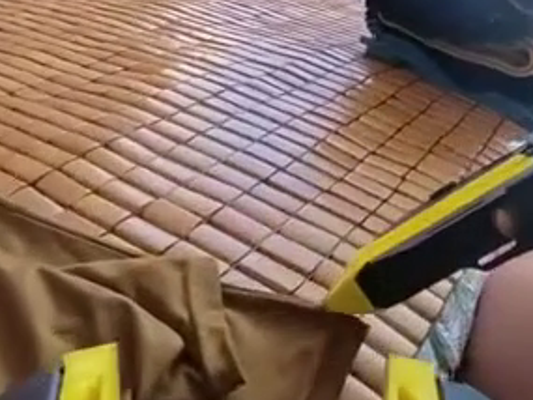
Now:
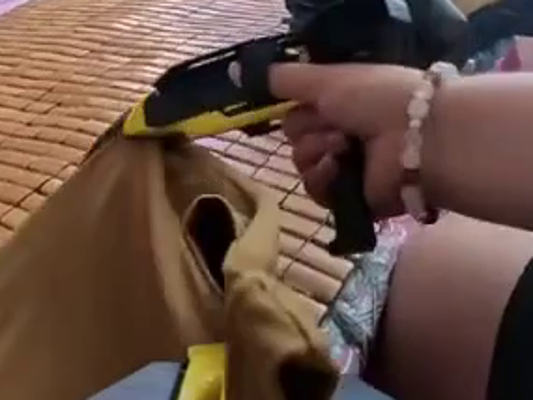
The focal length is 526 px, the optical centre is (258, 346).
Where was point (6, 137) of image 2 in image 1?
[68, 88]
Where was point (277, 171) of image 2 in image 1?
[367, 178]
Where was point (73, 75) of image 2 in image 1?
[142, 45]
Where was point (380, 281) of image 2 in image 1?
[469, 308]
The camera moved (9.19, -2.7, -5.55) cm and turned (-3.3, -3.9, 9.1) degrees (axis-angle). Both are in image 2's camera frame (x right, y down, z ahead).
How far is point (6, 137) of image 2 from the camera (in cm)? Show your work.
Same point in image 1: (68, 88)
Lens distortion: too large to triangulate
Estimated depth ~ 61.1 cm
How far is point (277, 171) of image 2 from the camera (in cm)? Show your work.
Same point in image 1: (367, 178)
Lens distortion: too large to triangulate
Estimated depth ~ 54.4 cm
